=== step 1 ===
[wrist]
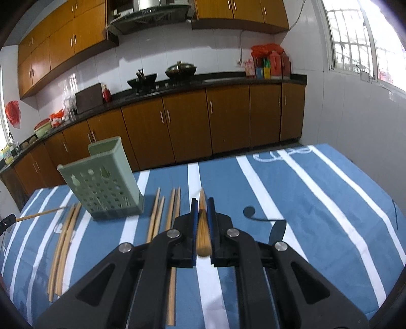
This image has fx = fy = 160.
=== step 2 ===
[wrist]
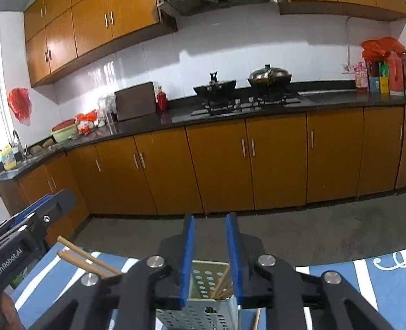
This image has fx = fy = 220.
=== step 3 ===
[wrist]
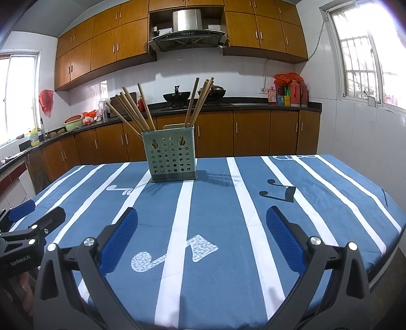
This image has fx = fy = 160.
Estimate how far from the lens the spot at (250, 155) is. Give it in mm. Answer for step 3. 1648 mm
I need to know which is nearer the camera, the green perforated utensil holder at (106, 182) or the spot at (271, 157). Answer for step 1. The green perforated utensil holder at (106, 182)
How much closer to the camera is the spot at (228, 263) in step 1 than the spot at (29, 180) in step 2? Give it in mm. 1186 mm
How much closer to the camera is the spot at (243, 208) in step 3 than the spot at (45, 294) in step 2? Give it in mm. 79 mm
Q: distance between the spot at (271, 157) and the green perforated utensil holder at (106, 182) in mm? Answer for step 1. 401 mm
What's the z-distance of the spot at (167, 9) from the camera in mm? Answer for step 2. 1319 mm
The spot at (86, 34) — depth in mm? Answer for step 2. 1393 mm
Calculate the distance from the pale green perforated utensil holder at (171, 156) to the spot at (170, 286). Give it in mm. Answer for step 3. 303 mm
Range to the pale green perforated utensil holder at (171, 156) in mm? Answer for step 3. 395 mm
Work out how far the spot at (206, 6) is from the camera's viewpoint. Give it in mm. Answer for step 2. 1379 mm
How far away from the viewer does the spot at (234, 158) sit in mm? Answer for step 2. 1388 mm
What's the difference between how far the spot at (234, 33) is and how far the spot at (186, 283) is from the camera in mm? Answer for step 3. 1118 mm
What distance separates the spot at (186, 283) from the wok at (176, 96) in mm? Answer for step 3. 1648 mm
